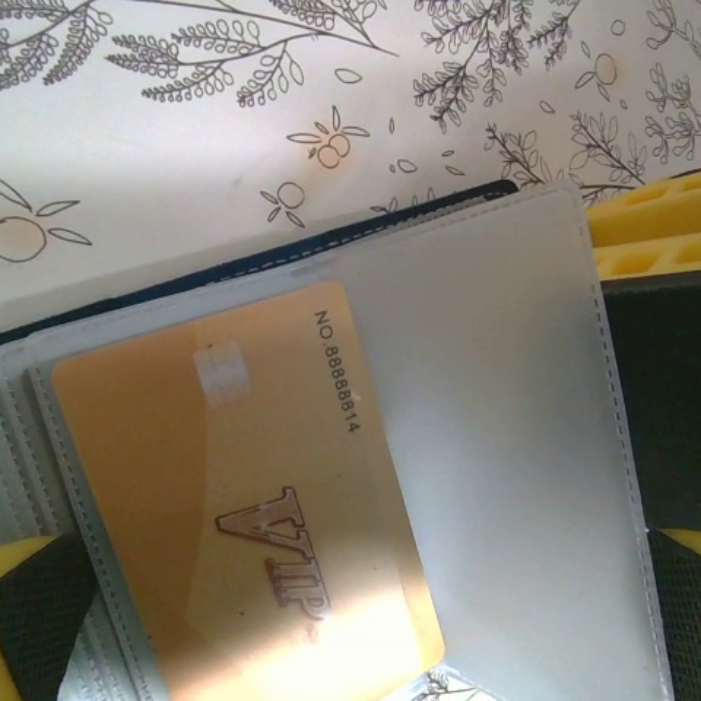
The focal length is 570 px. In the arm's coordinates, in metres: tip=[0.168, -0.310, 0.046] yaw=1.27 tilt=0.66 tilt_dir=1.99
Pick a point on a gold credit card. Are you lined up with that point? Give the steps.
Gold credit card: pixel (243, 511)
Where the gripper would land if lowered vertically: (343, 549)
Gap right in the picture: about -0.016 m
Gap up in the picture: about 0.009 m
Picture right, in the arm's axes = (cos(yaw), sin(yaw)) = (cos(1.27), sin(1.27)) = (0.296, 0.955)
Picture up, in the arm's axes = (-sin(yaw), cos(yaw)) = (-0.955, 0.296)
Move = gap right * picture right + gap up * picture up = -0.016 * (0.296, 0.955) + 0.009 * (-0.955, 0.296) = (-0.013, -0.013) m
New position = tip + move = (0.168, -0.310) + (-0.013, -0.013) = (0.155, -0.323) m
Length of the move = sqrt((-0.013)^2 + (-0.013)^2) = 0.018 m
Lined up (within 0.02 m)? 0.018 < 0.02, so yes
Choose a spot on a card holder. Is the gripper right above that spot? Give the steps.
Card holder: pixel (519, 396)
Where the gripper would land if lowered vertically: (343, 549)
Gap right in the picture: about 0.030 m
Gap up in the picture: about 0.026 m
Picture right, in the arm's axes = (cos(yaw), sin(yaw)) = (cos(1.27), sin(1.27)) = (0.296, 0.955)
Picture up, in the arm's axes = (-sin(yaw), cos(yaw)) = (-0.955, 0.296)
Move = gap right * picture right + gap up * picture up = 0.030 * (0.296, 0.955) + 0.026 * (-0.955, 0.296) = (-0.016, 0.036) m
New position = tip + move = (0.168, -0.310) + (-0.016, 0.036) = (0.152, -0.274) m
Length of the move = sqrt((-0.016)^2 + 0.036^2) = 0.039 m
Lined up (within 0.02 m)? 0.039 >= 0.02, so no
